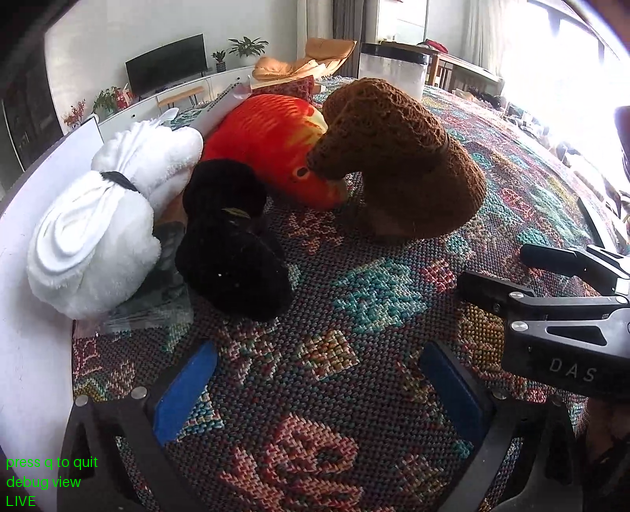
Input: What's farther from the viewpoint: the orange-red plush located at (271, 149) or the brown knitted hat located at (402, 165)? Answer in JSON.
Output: {"answer": "orange-red plush"}
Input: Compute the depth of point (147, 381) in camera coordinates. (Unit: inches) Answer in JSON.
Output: {"answer_in": 3.7}
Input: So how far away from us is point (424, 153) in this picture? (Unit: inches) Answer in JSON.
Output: {"answer_in": 4.1}
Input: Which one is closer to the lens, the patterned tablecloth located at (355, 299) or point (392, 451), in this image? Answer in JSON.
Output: {"answer": "point (392, 451)"}
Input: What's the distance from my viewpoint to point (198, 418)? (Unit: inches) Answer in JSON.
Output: {"answer_in": 3.4}
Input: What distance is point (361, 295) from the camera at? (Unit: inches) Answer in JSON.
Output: {"answer_in": 5.1}
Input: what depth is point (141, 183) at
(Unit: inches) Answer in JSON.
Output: {"answer_in": 4.0}
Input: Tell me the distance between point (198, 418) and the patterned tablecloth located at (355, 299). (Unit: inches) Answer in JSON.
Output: {"answer_in": 3.9}
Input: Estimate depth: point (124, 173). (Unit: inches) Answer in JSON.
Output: {"answer_in": 3.7}
